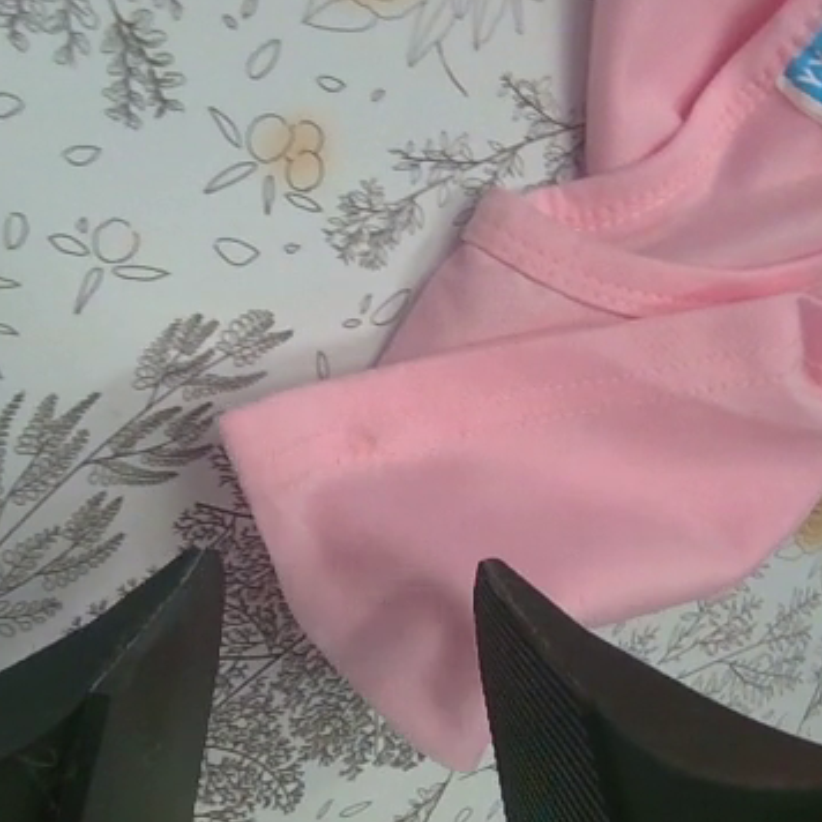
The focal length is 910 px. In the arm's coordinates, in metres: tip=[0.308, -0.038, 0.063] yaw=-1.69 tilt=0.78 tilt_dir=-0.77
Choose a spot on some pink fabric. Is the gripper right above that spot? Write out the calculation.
Pink fabric: pixel (656, 347)
Going straight down, the gripper lands at: (259, 519)
Offset right in the image ≈ 0.090 m
Offset up in the image ≈ 0.028 m
Image right, in the arm's axes = (cos(yaw), sin(yaw)) = (cos(-1.69), sin(-1.69)) = (-0.119, -0.993)
Image up, in the arm's axes = (-sin(yaw), cos(yaw)) = (0.993, -0.119)
Move = offset right · image right + offset up · image up = 0.090 · (-0.119, -0.993) + 0.028 · (0.993, -0.119) = (0.017, -0.093) m
Target = tip + move = (0.308, -0.038) + (0.017, -0.093) = (0.325, -0.131) m
Length of the move = √(0.017² + (-0.093)²) = 0.095 m
Lined up (within 0.02 m)? 0.095 ≥ 0.02, so no
